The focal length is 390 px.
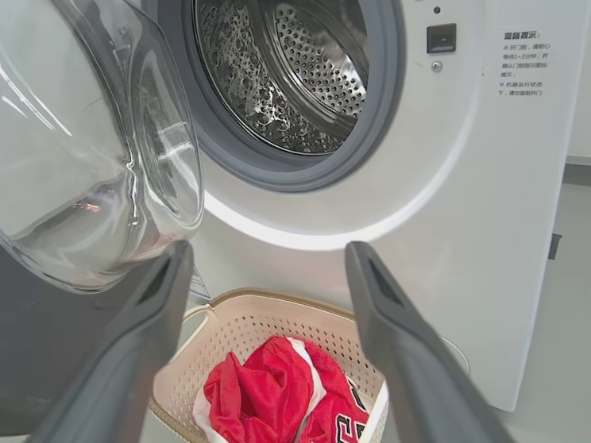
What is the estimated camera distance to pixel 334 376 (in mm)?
542

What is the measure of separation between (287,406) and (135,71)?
42.7 cm

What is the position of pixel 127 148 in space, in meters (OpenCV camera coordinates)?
(-0.139, -0.061, 0.313)

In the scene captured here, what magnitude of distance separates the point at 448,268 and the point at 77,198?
1.204 feet

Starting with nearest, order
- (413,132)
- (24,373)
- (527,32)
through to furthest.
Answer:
(24,373)
(527,32)
(413,132)

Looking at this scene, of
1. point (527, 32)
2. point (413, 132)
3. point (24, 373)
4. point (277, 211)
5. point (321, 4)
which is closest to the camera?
point (24, 373)

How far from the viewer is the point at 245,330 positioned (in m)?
0.627

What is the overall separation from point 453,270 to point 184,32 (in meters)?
0.449

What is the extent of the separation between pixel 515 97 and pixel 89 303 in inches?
14.21

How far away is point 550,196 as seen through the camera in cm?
34.3

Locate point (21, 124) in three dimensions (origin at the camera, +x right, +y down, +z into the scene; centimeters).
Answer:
(-17.5, -6.3, 23.3)

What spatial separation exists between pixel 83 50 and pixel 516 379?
0.565 meters

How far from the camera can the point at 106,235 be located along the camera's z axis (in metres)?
0.288

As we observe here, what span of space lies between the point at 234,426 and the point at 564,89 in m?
0.450

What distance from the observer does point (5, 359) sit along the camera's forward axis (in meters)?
0.205

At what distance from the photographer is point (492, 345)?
18.31 inches

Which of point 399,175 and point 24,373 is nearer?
point 24,373

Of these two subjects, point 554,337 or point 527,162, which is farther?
point 554,337

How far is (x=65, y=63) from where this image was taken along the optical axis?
0.269 m

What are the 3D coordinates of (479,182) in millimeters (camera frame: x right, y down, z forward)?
(162, -34, 366)

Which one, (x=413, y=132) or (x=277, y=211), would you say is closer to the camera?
(x=413, y=132)

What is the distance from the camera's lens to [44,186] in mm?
245

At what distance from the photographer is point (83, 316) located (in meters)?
0.273
